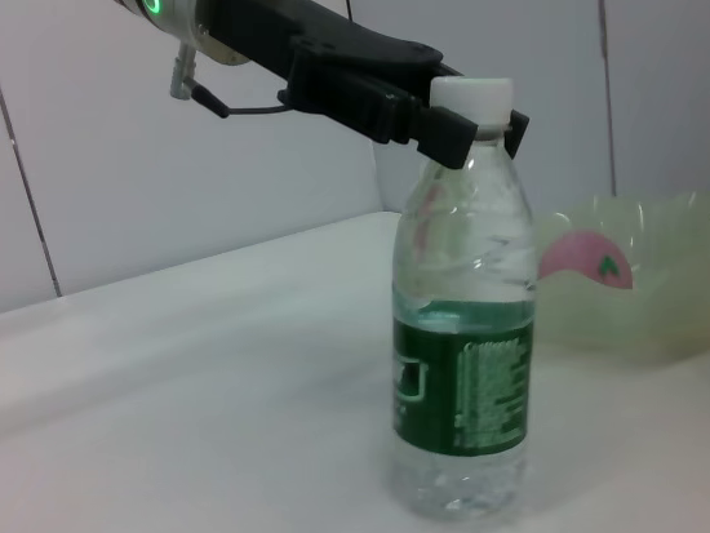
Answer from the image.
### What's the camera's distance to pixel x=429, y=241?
31.2 cm.

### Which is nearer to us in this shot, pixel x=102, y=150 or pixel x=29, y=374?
Pixel x=29, y=374.

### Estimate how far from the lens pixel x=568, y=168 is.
71.1 cm.

